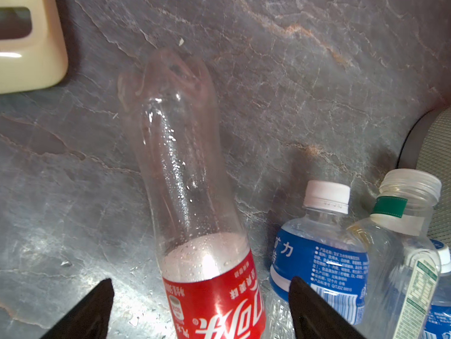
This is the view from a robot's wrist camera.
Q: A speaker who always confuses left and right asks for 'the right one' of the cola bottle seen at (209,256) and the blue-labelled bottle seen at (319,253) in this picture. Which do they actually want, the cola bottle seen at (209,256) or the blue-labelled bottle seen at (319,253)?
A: the cola bottle
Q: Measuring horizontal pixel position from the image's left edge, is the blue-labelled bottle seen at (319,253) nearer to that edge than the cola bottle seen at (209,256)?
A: no
